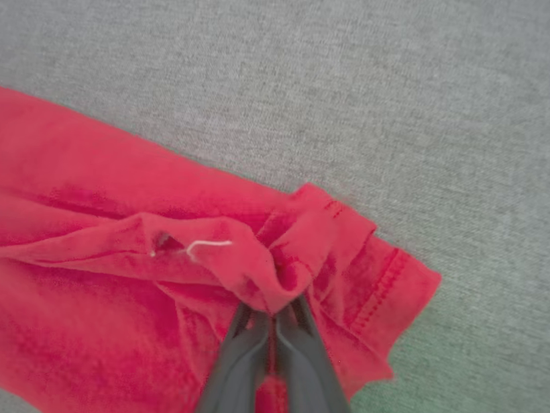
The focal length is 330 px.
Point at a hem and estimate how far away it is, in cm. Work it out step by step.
Position in the image: (386, 281)
Edge pixels: (367, 344), (420, 261)
Size in pixels = √((420 - 367)² + (344 - 261)²) = 98 px
True size ≈ 3.4 cm
Depth = focal length × true size / size in pixels = 330 × 3.4 / 98 = 11.4 cm
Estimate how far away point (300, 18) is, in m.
0.154
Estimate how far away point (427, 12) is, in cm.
14.6
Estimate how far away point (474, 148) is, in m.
0.129
